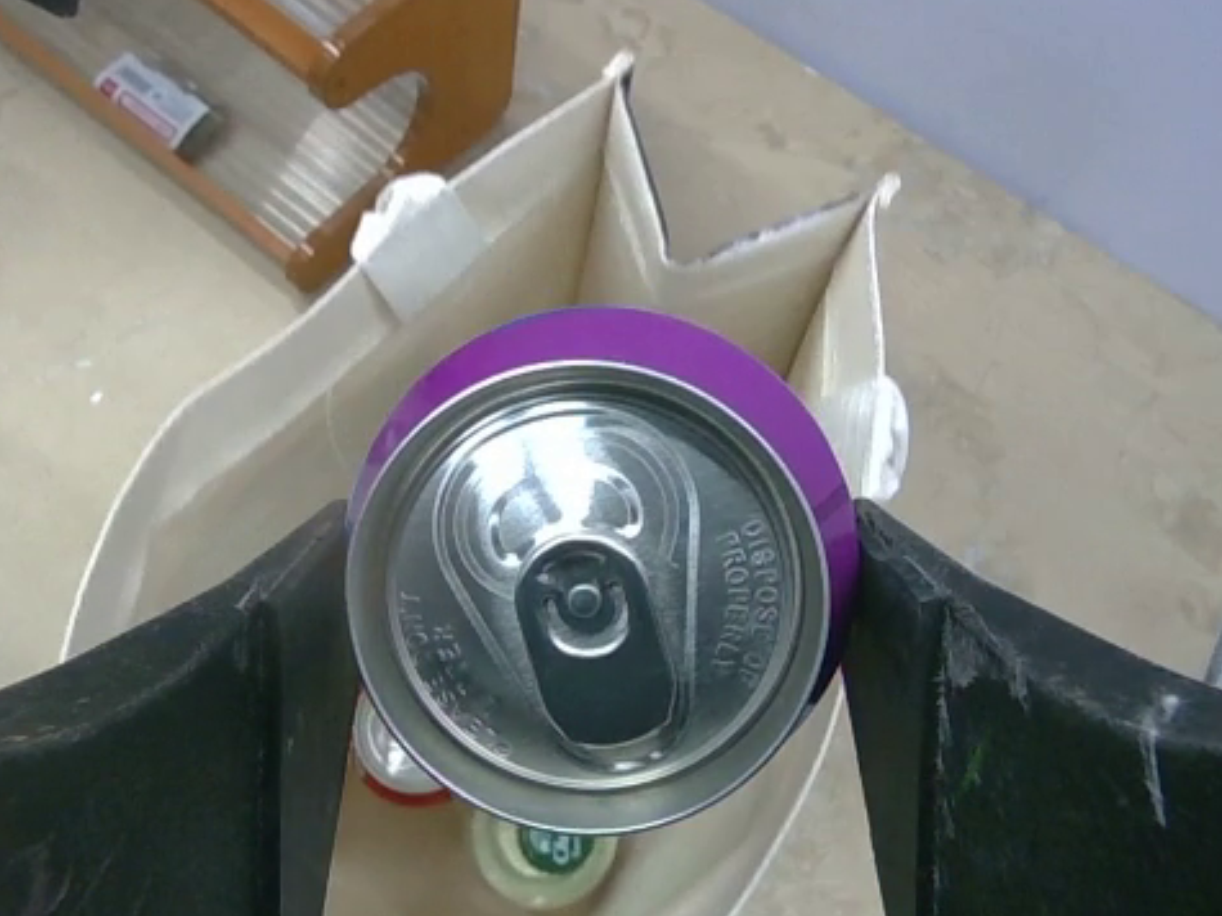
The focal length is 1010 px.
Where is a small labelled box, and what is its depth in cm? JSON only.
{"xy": [160, 99], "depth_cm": 60.9}
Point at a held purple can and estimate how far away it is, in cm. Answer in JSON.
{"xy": [590, 564], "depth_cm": 11.8}
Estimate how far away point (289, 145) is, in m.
0.636
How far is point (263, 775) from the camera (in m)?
0.096
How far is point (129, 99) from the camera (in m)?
0.607
